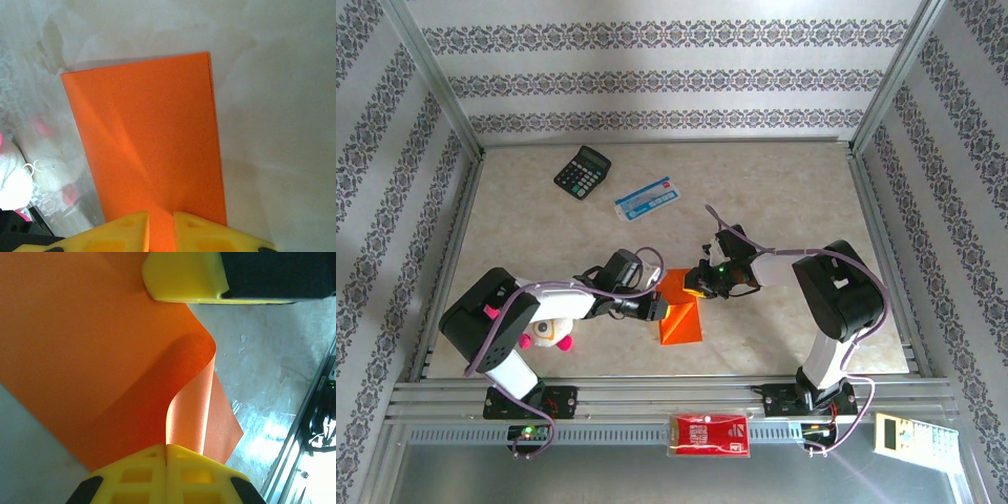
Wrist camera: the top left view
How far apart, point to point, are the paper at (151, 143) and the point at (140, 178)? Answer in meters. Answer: 0.023 meters
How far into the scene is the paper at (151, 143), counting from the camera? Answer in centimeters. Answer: 8.8 centimeters
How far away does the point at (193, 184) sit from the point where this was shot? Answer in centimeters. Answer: 7.9 centimeters
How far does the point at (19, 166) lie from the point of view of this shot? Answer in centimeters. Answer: 29.8 centimeters
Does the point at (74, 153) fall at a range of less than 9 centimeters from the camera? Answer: No
